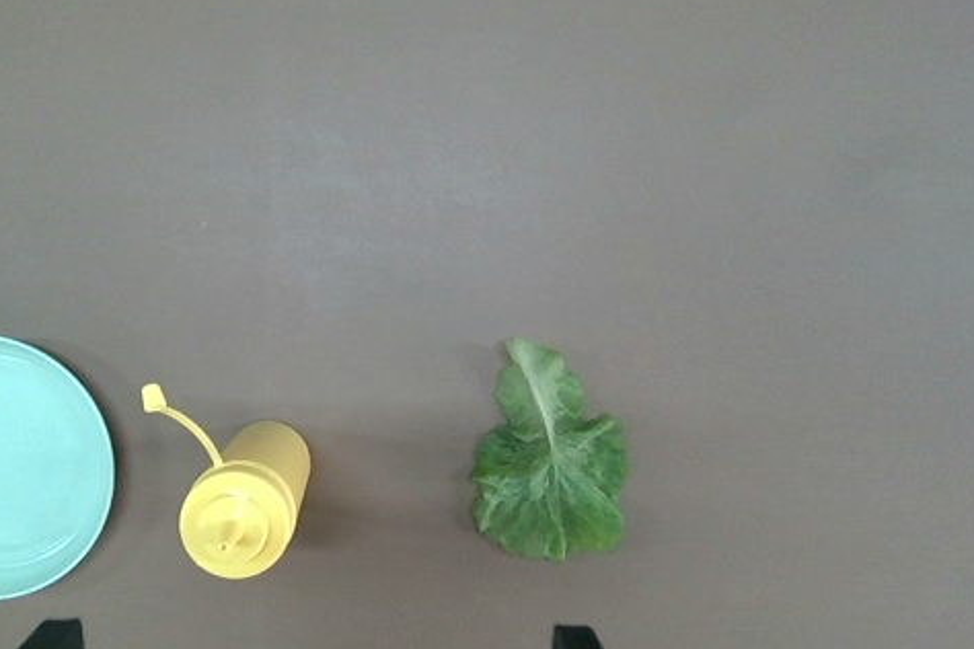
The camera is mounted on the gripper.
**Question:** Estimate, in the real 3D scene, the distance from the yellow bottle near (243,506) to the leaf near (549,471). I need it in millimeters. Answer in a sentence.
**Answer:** Measured point to point, the yellow bottle near (243,506) and the leaf near (549,471) are 249 millimeters apart.

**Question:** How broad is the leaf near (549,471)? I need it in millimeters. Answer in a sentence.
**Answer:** To grasp the leaf near (549,471), the gripper must open about 109 millimeters.

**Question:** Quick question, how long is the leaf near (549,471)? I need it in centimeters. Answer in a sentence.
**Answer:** Physically, the leaf near (549,471) is about 15.7 centimeters in length.

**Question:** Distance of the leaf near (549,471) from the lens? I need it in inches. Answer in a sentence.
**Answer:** In camera coordinates, the leaf near (549,471) has a depth of 22.9 inches.

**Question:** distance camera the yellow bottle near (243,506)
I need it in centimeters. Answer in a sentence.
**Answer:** The camera sees the yellow bottle near (243,506) at a depth of 43.2 centimeters.

